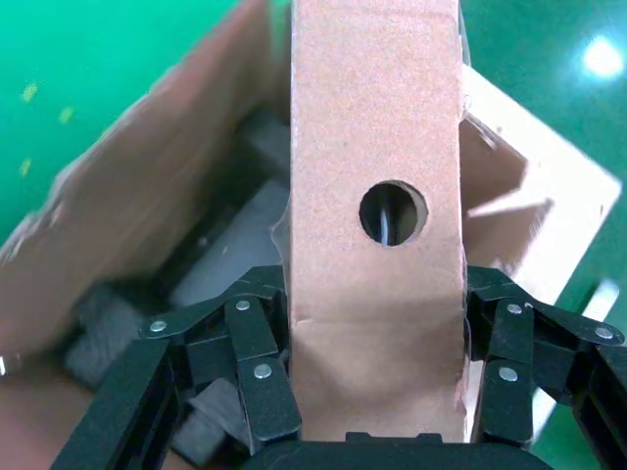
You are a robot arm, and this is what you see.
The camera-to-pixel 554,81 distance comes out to 533 mm.
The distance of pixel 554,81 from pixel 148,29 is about 522 mm.
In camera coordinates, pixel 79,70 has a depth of 541 mm.
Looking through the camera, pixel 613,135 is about 529 mm away.
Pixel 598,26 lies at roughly 541 mm from the camera.
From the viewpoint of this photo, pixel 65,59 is 542 mm away.
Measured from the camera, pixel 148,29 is 547 mm away.
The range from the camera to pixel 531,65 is 534 mm.
